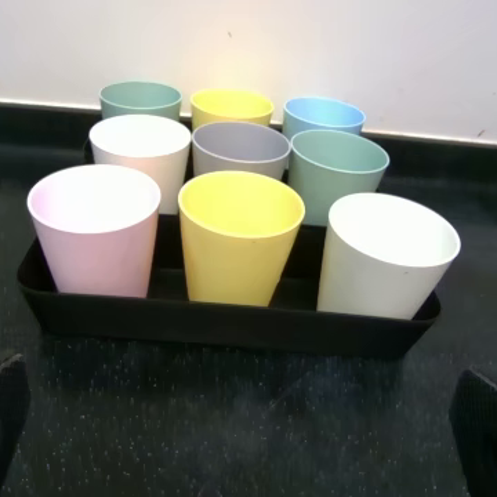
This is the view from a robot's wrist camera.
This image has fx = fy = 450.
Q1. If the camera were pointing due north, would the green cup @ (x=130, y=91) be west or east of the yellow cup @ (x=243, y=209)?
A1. West

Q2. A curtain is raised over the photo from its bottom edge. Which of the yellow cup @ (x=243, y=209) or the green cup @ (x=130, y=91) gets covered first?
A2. The yellow cup

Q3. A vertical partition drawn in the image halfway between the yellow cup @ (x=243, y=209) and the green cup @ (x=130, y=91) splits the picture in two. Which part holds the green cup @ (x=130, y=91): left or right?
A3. Left

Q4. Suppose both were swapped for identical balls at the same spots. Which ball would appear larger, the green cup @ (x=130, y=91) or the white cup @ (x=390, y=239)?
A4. The white cup

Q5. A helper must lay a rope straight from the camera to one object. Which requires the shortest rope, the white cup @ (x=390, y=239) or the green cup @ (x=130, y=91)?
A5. The white cup

